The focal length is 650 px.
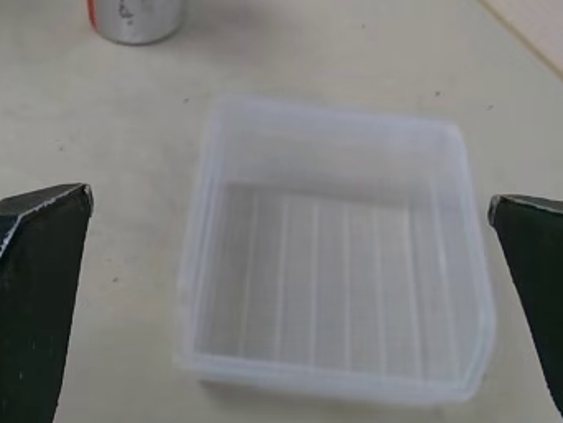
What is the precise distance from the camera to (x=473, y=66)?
355 mm

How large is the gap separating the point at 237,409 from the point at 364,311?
62mm

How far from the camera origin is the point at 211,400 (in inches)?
8.77

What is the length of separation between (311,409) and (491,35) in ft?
0.823

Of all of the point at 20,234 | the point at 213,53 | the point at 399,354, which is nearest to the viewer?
the point at 20,234

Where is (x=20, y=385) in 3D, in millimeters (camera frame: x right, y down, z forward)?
(-29, 19, 72)

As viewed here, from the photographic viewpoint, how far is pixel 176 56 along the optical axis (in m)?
0.326

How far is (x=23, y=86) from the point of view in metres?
0.298

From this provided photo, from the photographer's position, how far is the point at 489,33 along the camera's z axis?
0.376 meters

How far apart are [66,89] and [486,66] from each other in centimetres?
22.2

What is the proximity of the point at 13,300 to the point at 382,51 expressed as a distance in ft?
1.014

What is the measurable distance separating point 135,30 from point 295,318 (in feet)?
0.542

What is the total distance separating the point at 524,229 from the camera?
9.7 cm

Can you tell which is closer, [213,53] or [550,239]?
[550,239]

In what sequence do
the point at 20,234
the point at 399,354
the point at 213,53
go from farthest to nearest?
the point at 213,53, the point at 399,354, the point at 20,234

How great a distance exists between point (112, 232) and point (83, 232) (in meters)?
0.164

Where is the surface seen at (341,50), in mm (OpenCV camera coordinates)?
(32, -87, 347)

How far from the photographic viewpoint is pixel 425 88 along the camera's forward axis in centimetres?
33.6

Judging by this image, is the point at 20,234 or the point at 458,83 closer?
the point at 20,234

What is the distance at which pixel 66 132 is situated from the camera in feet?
0.936

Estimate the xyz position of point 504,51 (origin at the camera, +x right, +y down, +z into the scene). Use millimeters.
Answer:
(125, -90, 366)

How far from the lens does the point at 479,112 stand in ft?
1.084

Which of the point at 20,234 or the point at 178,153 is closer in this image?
the point at 20,234
